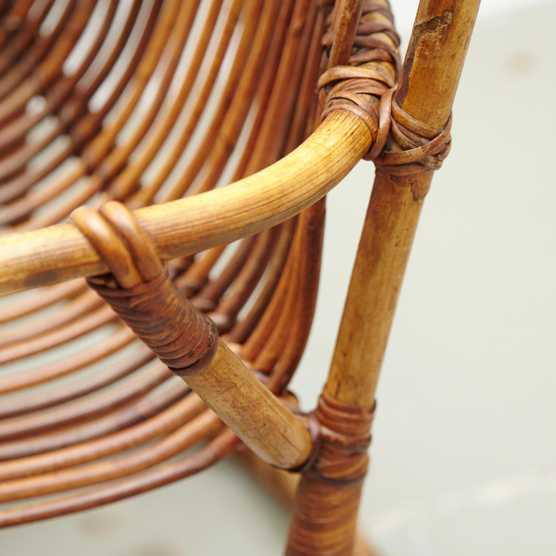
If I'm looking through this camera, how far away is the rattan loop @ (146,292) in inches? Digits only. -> 18.4
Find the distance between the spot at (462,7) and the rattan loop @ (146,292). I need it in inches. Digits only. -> 8.5
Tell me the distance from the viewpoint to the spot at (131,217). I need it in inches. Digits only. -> 17.8
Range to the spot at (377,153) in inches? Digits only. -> 21.5
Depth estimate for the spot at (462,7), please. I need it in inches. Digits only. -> 19.6
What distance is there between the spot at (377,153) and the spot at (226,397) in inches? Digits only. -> 6.3
